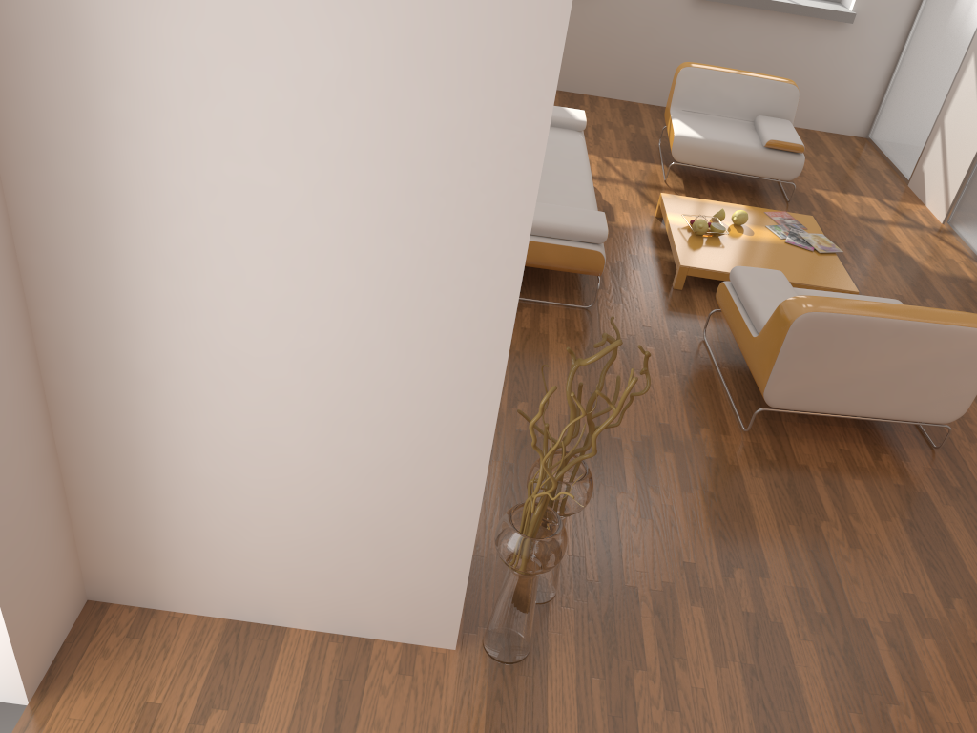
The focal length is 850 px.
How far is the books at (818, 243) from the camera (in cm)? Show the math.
Edge pixels: (799, 233), (841, 251)
Real span ≈ 27.7 cm
Apparent span = √((841 − 799)² + (251 − 233)²) = 46 px
Distance from the camera = focal length × real span / apparent span = 850 × 27.7 / 46 = 511.8 cm
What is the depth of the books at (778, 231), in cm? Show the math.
Edge pixels: (765, 227), (787, 234)
Real span ≈ 14.5 cm
Apparent span = √((787 − 765)² + (234 − 227)²) = 23 px
Distance from the camera = focal length × real span / apparent span = 850 × 14.5 / 23 = 535.9 cm
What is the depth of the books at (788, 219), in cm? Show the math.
Edge pixels: (767, 210), (804, 229)
Real span ≈ 25.9 cm
Apparent span = √((804 − 767)² + (229 − 210)²) = 42 px
Distance from the camera = focal length × real span / apparent span = 850 × 25.9 / 42 = 524.2 cm
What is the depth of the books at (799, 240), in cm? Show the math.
Edge pixels: (785, 238), (814, 248)
Real span ≈ 18.7 cm
Apparent span = √((814 − 785)² + (248 − 238)²) = 31 px
Distance from the camera = focal length × real span / apparent span = 850 × 18.7 / 31 = 512.7 cm
